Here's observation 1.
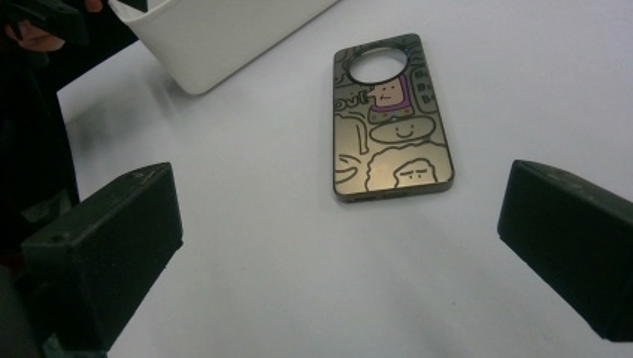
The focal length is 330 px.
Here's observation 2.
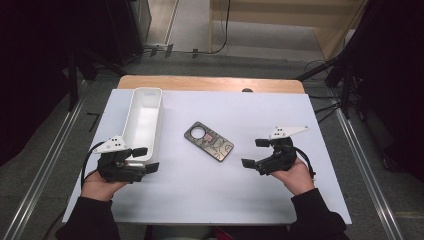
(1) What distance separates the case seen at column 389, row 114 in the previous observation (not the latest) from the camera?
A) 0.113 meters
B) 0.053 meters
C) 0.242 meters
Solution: C) 0.242 meters
